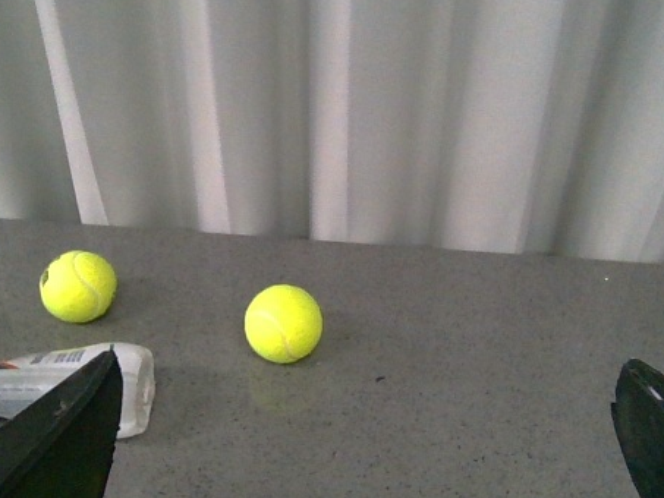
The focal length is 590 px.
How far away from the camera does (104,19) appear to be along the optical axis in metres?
0.60

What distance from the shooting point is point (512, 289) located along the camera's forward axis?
0.63 metres

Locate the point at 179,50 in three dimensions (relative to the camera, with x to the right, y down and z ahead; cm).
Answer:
(-16.3, -21.3, 61.5)

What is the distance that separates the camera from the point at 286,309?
493 millimetres

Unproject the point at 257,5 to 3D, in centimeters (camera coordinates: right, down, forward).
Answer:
(-7.6, -24.8, 58.4)

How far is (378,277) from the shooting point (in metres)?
0.64

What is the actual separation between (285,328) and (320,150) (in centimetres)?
24.6

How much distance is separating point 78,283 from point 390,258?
0.34m

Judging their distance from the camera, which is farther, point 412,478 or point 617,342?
point 617,342

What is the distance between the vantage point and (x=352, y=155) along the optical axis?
0.65 metres

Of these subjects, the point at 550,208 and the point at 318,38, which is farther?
the point at 550,208

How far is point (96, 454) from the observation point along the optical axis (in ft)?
0.29

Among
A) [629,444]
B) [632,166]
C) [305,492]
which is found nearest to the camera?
[629,444]

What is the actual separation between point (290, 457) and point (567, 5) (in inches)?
18.82

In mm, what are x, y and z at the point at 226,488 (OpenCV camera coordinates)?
(-74, 167, 406)

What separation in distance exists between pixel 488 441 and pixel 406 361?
0.10m

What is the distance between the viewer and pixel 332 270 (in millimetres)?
654

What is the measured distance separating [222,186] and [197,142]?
0.06m

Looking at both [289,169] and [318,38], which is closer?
[318,38]

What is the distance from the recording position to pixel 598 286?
25.22 inches

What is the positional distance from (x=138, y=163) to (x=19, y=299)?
0.21 meters

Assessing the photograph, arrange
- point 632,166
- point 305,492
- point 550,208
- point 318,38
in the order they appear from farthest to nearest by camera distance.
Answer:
point 550,208 > point 632,166 > point 318,38 > point 305,492

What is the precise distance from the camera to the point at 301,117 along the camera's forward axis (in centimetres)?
65.2
